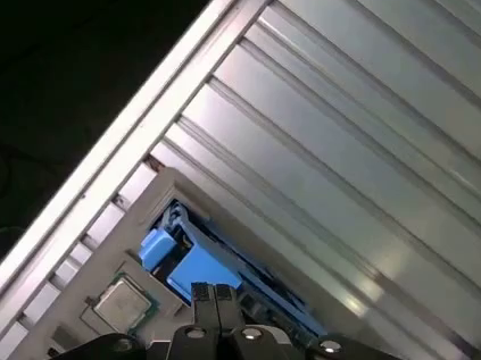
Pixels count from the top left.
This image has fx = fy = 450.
- Hey, how wide's the square chip (mm)? Roughly is fine. Digits only.
= 35
- The ribbed table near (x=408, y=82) and the square chip near (x=123, y=301): distance (mm)? Roughly is fine. Digits only.
= 280
